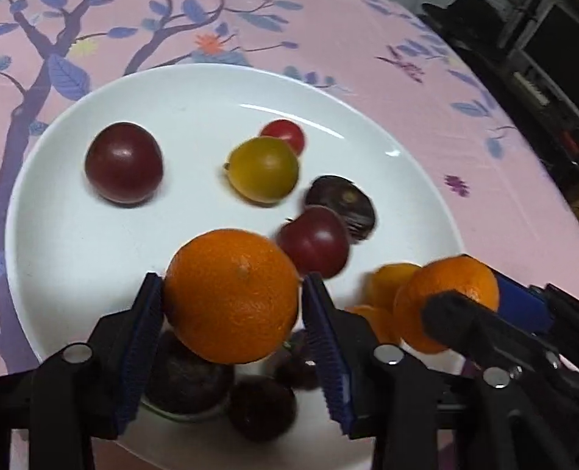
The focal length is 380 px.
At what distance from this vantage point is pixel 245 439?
138 mm

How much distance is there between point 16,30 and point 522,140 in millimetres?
583

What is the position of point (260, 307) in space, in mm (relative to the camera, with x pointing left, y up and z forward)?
(8, -22, 110)

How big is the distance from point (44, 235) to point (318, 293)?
0.125 m

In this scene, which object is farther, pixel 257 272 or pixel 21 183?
pixel 21 183

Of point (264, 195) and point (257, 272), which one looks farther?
point (264, 195)

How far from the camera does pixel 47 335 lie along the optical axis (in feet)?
0.384

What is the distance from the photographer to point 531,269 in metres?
0.297

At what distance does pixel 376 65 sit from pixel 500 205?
0.208m

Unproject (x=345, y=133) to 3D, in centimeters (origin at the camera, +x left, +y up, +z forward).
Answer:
(-4.2, 7.3, 26.7)

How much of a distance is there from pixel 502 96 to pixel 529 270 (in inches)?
32.92

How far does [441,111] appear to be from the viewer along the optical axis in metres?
0.391

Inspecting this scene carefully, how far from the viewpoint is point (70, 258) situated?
0.154 m

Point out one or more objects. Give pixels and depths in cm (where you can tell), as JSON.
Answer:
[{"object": "dark red plum", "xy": [123, 164], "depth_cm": 16.4}, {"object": "orange", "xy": [231, 296], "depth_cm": 10.7}, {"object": "yellow-green fruit", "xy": [263, 168], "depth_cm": 19.6}, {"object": "white plate", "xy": [177, 95], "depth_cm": 22.5}, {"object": "dark wrinkled fruit", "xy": [344, 205]}, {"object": "small red tomato", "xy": [283, 133]}]

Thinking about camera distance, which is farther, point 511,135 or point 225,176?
point 511,135

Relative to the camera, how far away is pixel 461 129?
38.1 centimetres

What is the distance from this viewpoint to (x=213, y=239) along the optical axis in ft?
0.380

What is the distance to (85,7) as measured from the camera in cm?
25.9
